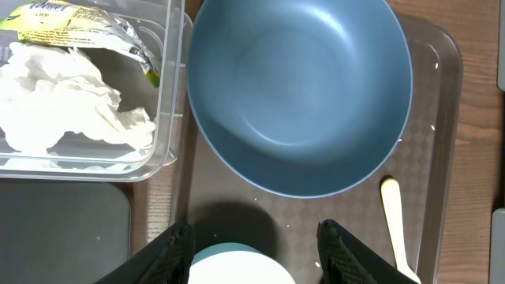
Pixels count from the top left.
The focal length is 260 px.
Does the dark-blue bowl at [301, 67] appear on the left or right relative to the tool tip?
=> right
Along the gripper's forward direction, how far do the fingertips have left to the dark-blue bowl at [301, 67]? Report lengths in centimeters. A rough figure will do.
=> about 19cm
